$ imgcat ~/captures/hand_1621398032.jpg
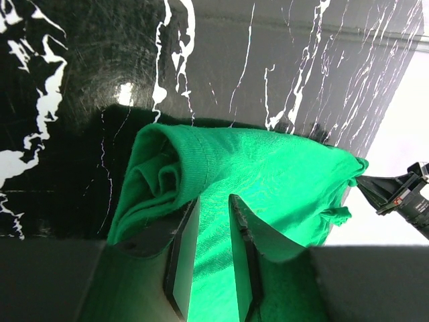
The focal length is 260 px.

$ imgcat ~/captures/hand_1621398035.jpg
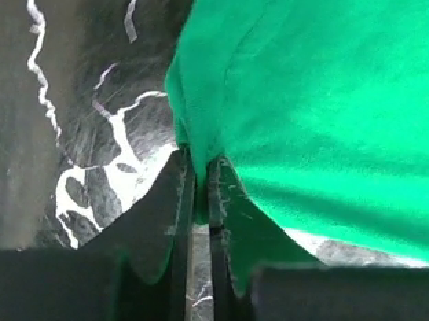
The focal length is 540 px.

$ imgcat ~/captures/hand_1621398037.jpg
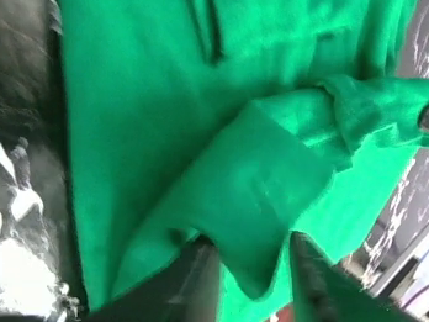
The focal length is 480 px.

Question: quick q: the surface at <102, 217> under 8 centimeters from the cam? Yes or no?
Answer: no

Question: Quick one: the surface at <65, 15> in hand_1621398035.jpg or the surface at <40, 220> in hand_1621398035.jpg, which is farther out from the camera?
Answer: When the surface at <40, 220> in hand_1621398035.jpg and the surface at <65, 15> in hand_1621398035.jpg are compared by camera distance, the farther is the surface at <40, 220> in hand_1621398035.jpg.

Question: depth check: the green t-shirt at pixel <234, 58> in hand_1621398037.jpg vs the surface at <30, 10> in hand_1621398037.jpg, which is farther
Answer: For the green t-shirt at pixel <234, 58> in hand_1621398037.jpg versus the surface at <30, 10> in hand_1621398037.jpg, the deeper object is the green t-shirt at pixel <234, 58> in hand_1621398037.jpg.

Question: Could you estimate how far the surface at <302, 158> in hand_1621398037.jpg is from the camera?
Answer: The distance from the camera to the surface at <302, 158> in hand_1621398037.jpg is 15.2 centimeters.

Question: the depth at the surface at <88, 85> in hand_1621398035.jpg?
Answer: The surface at <88, 85> in hand_1621398035.jpg lies at roughly 14.2 centimeters from the camera.

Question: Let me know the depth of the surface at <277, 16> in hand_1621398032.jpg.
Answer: The camera is separated from the surface at <277, 16> in hand_1621398032.jpg by 14.4 centimeters.

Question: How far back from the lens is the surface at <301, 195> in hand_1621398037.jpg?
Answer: The surface at <301, 195> in hand_1621398037.jpg sits 14.5 centimeters from the camera.

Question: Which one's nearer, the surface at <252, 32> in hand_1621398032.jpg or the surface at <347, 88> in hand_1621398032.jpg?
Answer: Comparing the surface at <252, 32> in hand_1621398032.jpg with the surface at <347, 88> in hand_1621398032.jpg, the nearer to the camera is the surface at <252, 32> in hand_1621398032.jpg.

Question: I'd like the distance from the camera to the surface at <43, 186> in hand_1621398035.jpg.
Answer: The surface at <43, 186> in hand_1621398035.jpg is at a depth of 16.8 centimeters.

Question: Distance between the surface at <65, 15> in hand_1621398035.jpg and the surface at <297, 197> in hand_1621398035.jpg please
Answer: The surface at <65, 15> in hand_1621398035.jpg and the surface at <297, 197> in hand_1621398035.jpg sit about 8.4 centimeters from each other.

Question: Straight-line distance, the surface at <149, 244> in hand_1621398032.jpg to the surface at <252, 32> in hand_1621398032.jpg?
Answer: The surface at <149, 244> in hand_1621398032.jpg and the surface at <252, 32> in hand_1621398032.jpg sit about 11.4 centimeters from each other.

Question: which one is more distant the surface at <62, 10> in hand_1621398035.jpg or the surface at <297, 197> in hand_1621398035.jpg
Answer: Between the surface at <62, 10> in hand_1621398035.jpg and the surface at <297, 197> in hand_1621398035.jpg, the greater distance from the camera belongs to the surface at <297, 197> in hand_1621398035.jpg.

